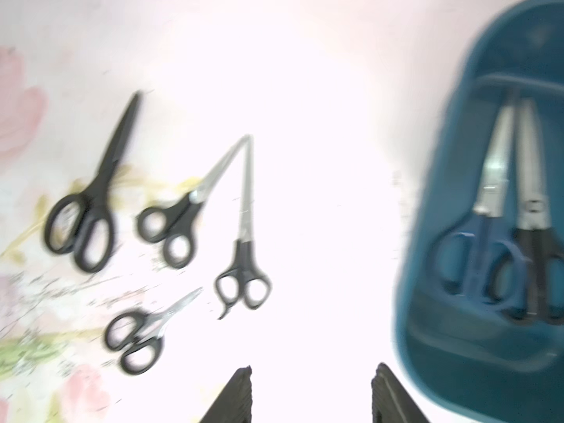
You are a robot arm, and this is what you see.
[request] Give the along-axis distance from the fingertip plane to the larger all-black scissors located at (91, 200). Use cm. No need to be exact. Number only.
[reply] 18
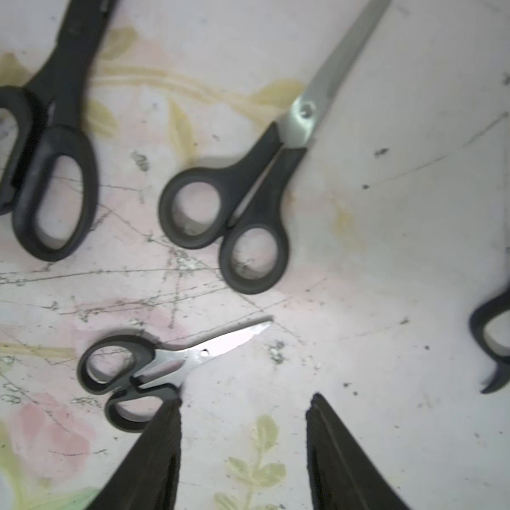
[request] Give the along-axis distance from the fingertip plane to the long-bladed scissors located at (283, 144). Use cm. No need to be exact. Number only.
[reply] 6
